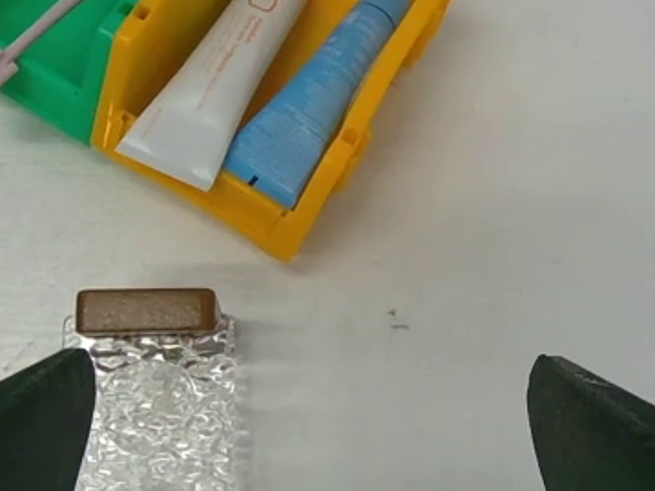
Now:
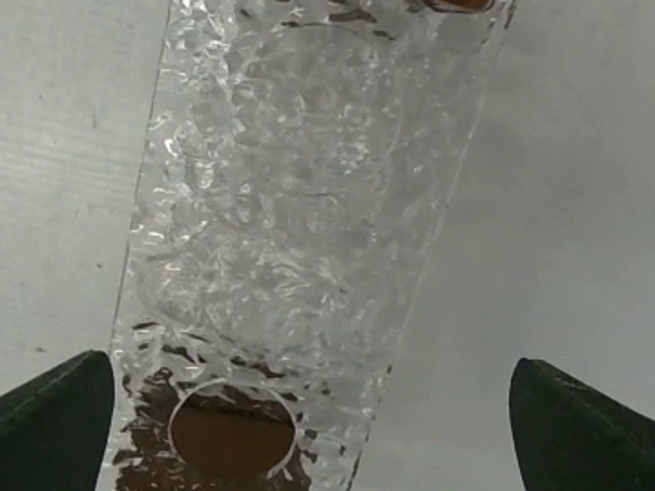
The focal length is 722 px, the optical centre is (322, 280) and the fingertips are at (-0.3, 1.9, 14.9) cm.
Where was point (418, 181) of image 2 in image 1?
[219, 441]
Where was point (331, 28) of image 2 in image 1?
[144, 362]
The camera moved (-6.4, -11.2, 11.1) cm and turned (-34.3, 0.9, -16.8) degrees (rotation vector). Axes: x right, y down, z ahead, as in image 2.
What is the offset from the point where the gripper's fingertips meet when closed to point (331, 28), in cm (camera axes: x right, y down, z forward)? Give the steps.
In image 1: (144, 362)
Lens distortion: small
Without the rotation = (144, 362) rotated by (34.3, -0.9, 16.8) degrees = (157, -166)
Disparity in y = -166 - 28 = -194 px
Pixels from centre = -166 - 280 = -446 px
Depth = (focal length · move down - pixels from centre · move ahead) / disparity = (722 · (-11.2) - (-446) · 11.1) / (-194) = (-8086.4 - (-4950.6)) / (-194) = -3135.8 / (-194) = 16.2 cm
Right of the camera = (x - centre x) · depth / focal length = (331 - 322) · 16.2 / 722 = 0.2 cm
Down from the camera = (y - centre y) · depth / focal length = (28 - 280) · 16.2 / 722 = -5.7 cm
From the fingertips = (right, down, depth) - fingertips = (0.2, -5.7, 16.2) - (-0.3, 1.9, 14.9) = (0.5, -7.6, 1.3) cm
Would closing now pinch that exact spot? no
